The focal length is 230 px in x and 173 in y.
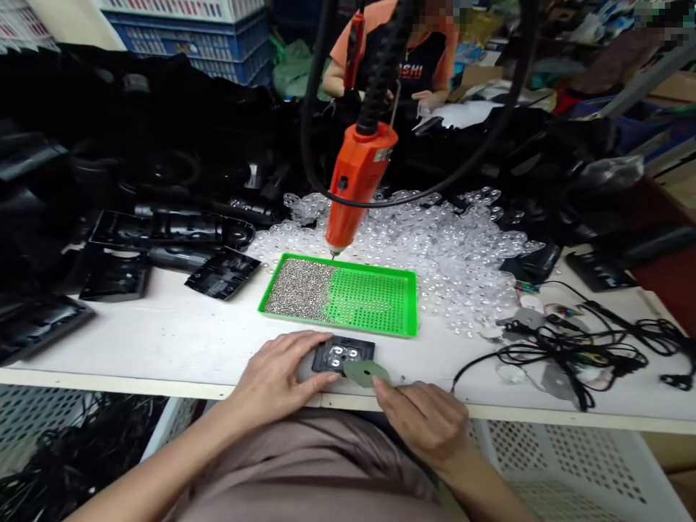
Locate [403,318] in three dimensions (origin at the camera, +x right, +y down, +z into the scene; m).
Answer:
(0.092, 0.129, 0.398)

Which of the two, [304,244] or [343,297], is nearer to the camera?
[343,297]

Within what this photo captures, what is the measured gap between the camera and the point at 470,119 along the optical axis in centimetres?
75.8

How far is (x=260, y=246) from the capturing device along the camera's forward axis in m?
0.437

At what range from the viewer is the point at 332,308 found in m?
0.385

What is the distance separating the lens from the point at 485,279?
18.08 inches

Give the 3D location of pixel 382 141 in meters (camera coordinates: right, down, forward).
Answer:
(0.020, -0.095, 0.144)

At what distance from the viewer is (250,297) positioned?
1.273 ft

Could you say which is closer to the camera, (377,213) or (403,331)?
(403,331)

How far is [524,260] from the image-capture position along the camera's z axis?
0.482 m

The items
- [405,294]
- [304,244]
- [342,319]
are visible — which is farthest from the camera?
[304,244]

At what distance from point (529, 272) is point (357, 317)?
0.355 meters

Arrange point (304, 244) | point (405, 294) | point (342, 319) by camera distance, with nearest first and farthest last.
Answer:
point (342, 319) < point (405, 294) < point (304, 244)

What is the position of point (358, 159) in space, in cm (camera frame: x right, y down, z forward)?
(0.6, -8.4, 14.7)

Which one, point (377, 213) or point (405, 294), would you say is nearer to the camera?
point (405, 294)

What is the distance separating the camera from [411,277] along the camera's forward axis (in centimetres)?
43.1

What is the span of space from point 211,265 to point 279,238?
5.62 inches

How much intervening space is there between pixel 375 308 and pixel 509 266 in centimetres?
29.4

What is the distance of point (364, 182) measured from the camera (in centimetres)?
17.0

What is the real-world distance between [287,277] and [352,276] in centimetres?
12.0

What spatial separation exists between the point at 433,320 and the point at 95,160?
0.663 metres

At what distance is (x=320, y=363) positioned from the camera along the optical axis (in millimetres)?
316

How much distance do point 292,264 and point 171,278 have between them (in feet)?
0.719
